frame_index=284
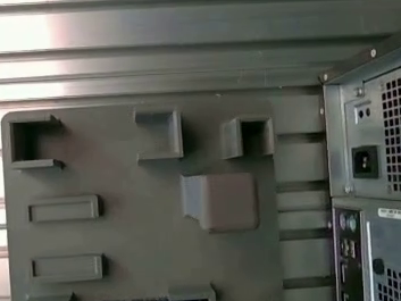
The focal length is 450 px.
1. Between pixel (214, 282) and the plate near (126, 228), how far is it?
I get 82 millimeters.
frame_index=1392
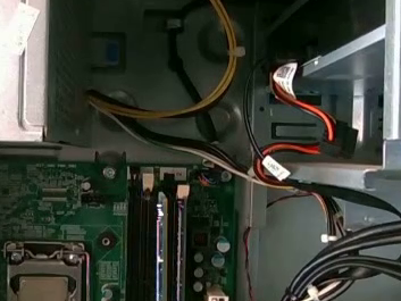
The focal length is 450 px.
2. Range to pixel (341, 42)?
Pixel (341, 42) sits about 195 millimeters away.
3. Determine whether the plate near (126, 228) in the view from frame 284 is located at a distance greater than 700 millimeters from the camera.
no
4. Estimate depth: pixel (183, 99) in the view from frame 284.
375 millimeters from the camera.
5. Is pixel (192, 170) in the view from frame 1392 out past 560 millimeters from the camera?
no
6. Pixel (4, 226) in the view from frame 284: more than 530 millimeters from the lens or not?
no
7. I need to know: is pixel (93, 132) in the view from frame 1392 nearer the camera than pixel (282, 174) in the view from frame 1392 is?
no
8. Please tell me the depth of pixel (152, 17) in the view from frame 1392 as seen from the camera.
About 292 millimeters.
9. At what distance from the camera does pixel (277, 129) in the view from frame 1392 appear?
Around 296 millimeters.
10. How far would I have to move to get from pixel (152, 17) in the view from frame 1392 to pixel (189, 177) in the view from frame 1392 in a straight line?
About 106 millimeters.
